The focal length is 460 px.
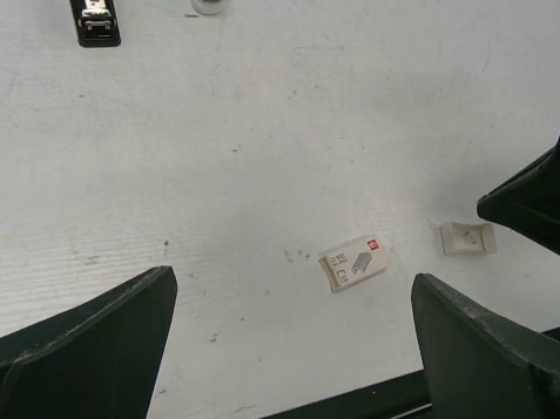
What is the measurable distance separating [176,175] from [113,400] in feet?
0.919

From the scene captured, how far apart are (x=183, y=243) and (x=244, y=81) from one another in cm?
15.6

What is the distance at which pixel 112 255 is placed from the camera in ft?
1.121

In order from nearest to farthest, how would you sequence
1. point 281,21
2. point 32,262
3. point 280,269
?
point 32,262 → point 280,269 → point 281,21

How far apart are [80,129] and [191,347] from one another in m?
0.185

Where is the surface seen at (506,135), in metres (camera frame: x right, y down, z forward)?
(0.248, -0.081, 0.493)

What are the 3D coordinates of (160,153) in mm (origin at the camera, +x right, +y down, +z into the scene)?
(-95, -44, 374)

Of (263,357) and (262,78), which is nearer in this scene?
(263,357)

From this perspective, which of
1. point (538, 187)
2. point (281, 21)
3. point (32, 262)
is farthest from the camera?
point (281, 21)

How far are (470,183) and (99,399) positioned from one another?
1.421 ft

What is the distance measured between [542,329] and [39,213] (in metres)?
0.457

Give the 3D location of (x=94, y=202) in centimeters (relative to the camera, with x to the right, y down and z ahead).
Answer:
(-13.7, -0.5, 34.9)

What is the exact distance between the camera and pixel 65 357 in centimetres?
8.5

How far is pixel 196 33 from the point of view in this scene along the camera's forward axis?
41.5cm

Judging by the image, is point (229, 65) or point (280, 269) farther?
point (229, 65)

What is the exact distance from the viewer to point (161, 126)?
38.1cm

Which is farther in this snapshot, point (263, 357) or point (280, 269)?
point (280, 269)

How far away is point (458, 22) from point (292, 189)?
301mm

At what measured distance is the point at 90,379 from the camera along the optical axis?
0.095 meters

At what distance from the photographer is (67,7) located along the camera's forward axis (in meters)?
0.387

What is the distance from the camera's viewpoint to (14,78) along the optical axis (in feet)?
1.176

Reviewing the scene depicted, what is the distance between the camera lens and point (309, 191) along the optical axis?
0.403 m

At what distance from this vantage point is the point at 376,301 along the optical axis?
39.2 cm
